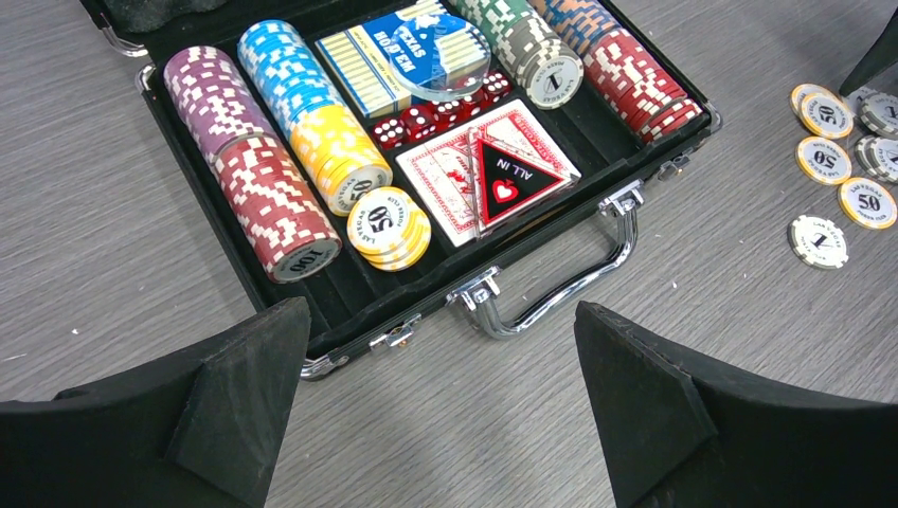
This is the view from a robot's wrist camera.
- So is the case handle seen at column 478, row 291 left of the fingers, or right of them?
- Right, judging by the image.
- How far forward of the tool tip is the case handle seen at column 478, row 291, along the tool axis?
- That'd be 5.2 cm.
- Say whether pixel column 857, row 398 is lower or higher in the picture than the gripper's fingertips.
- Pixel column 857, row 398 is lower in the picture.
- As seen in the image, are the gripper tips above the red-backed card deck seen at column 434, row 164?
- No.
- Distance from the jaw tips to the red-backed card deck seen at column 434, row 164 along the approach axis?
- Something like 12.7 cm.
